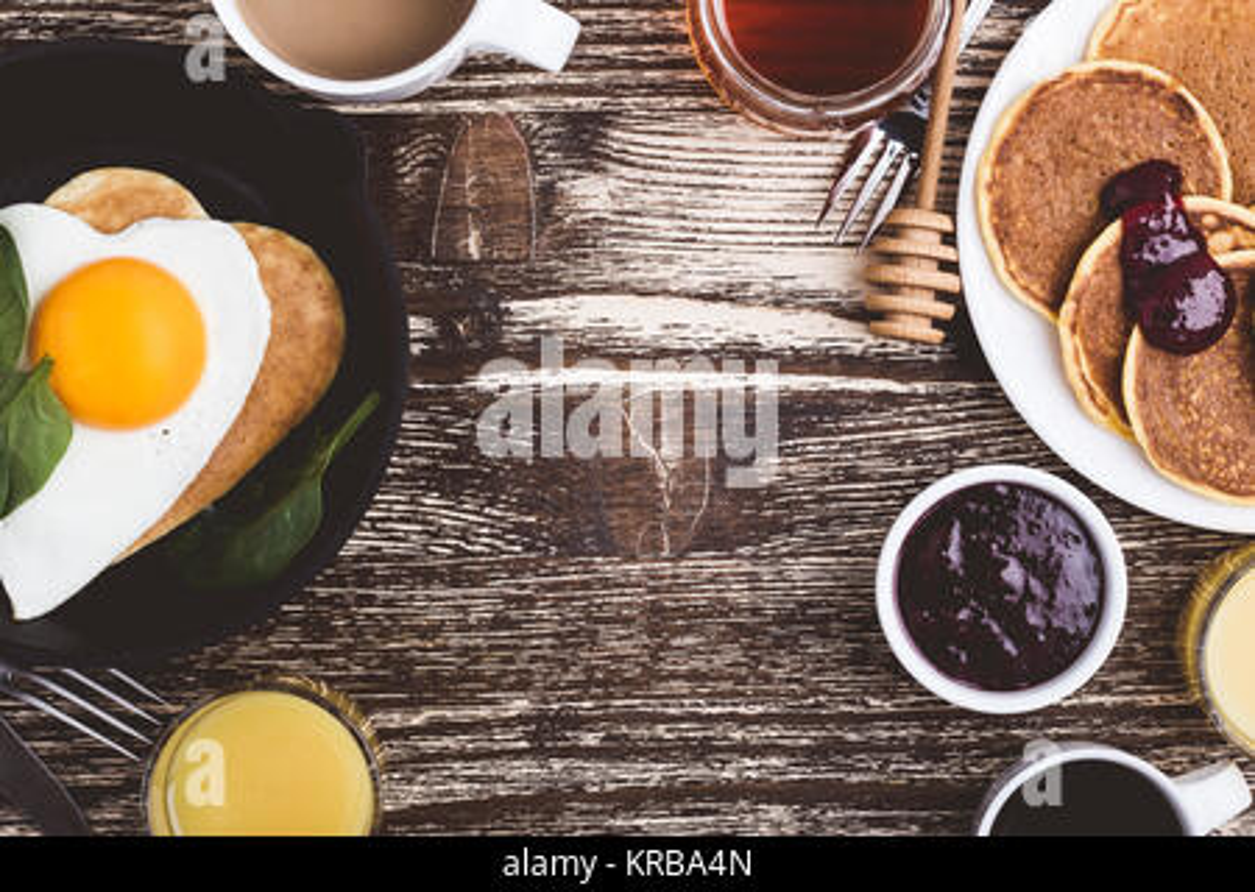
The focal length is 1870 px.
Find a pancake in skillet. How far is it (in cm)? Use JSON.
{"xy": [288, 330], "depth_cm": 57.7}
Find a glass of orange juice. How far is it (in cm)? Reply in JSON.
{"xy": [266, 765], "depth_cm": 58.9}
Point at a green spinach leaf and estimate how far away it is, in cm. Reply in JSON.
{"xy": [263, 519], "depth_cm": 55.5}
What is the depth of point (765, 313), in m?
0.59
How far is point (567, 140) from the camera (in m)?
0.59
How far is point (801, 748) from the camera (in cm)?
60.2
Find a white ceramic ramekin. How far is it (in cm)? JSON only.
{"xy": [1050, 687], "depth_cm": 56.6}
